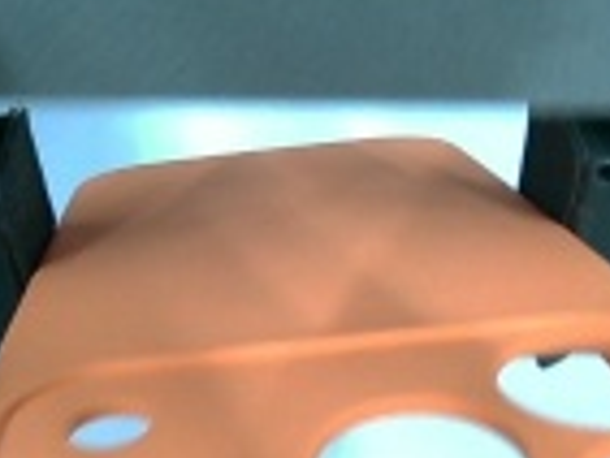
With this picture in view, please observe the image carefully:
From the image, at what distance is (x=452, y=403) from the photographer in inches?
3.04

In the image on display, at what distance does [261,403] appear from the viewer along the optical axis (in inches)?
3.08

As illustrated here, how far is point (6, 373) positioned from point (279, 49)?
0.150 feet

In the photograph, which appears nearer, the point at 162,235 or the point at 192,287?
the point at 192,287

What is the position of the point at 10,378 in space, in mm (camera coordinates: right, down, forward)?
(-27, 14, 83)

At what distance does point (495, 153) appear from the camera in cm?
25.9

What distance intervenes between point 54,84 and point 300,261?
3.4cm

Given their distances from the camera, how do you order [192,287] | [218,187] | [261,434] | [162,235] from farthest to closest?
[218,187]
[162,235]
[192,287]
[261,434]

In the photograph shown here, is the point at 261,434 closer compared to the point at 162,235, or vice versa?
the point at 261,434

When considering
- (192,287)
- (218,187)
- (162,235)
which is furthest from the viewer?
(218,187)

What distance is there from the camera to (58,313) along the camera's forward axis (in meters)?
0.10

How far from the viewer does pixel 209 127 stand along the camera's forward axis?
9.92 inches

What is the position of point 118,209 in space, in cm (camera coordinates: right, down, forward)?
(-2.9, -0.3, 14.5)

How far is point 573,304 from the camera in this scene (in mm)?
92

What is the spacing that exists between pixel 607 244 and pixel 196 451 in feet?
0.27

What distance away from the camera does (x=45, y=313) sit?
98mm

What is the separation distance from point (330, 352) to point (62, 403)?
25mm

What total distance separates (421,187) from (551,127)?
21mm

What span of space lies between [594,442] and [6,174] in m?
0.09

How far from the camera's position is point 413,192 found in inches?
5.48

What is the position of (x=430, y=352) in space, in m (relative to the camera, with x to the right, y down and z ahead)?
(0.011, 0.011, 0.085)

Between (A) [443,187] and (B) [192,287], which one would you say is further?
(A) [443,187]

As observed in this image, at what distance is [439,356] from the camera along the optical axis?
8.5cm
